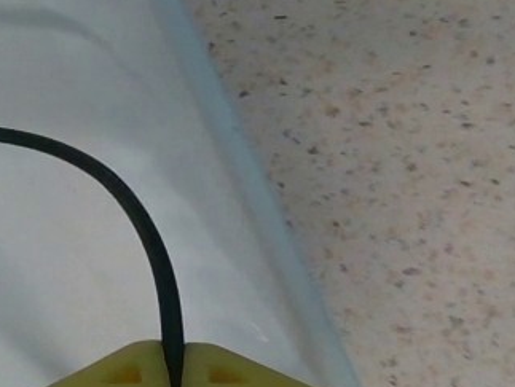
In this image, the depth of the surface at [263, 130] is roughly 7.1 in.
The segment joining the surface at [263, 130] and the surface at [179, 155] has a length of 1.0 in.
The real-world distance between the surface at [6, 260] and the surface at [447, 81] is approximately 5.4 in.
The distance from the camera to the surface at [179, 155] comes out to 6.7 in.
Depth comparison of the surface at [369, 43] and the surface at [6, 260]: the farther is the surface at [369, 43].
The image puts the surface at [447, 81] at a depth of 7.7 in.
